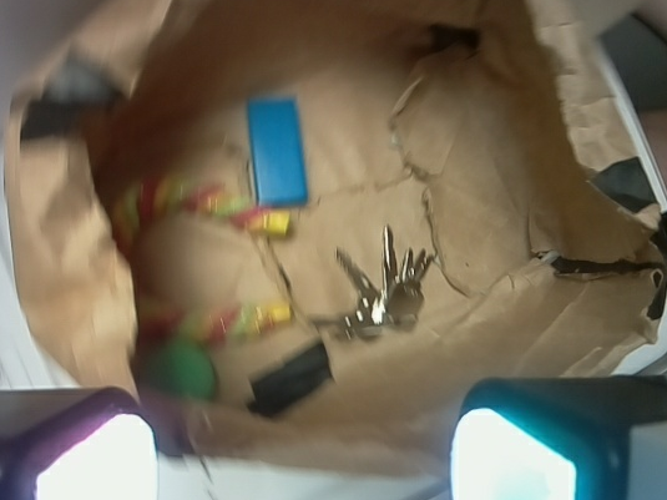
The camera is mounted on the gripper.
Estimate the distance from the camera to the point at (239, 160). about 24.6 cm
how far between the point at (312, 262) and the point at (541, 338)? about 13.0 cm
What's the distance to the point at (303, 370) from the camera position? about 24.1 cm
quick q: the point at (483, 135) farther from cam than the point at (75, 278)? yes
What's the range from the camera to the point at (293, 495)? about 23.6 cm
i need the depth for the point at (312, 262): about 25.4 cm
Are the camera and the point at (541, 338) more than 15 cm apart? yes
